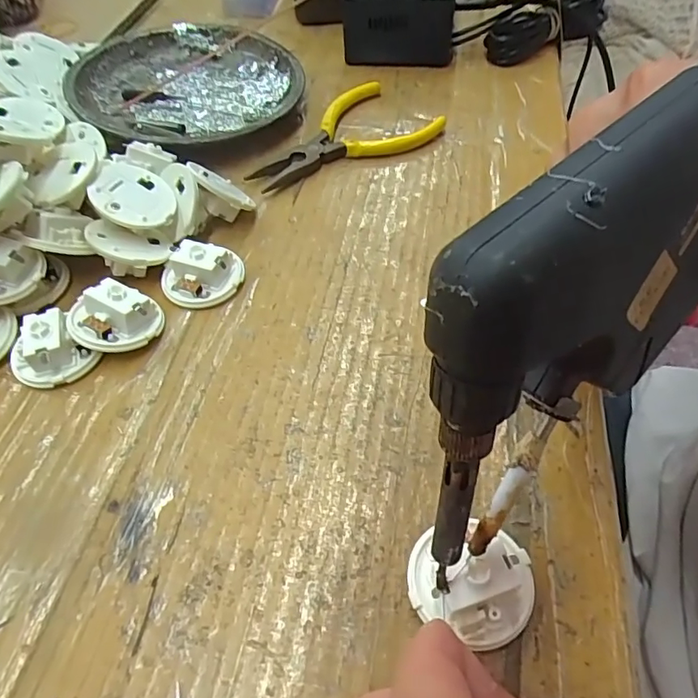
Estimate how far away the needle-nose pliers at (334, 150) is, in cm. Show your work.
Edges: (244, 178), (445, 118)
Physical size across the line of sight ≈ 12.6 cm
Size in pixels = sqrt((445 - 244)^2 + (178 - 118)^2) = 210 px
Focal length ≈ 520 px
Distance from the camera = focal length * physical size / size in pixels = 520 * 12.6 / 210 = 31.2 cm
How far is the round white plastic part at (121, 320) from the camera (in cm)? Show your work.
Edges: (65, 317), (165, 317)
Physical size across the line of sight ≈ 4.3 cm
Size in pixels = 165 - 65 = 100 px
Distance from the camera = focal length * physical size / size in pixels = 520 * 4.3 / 100 = 22.4 cm
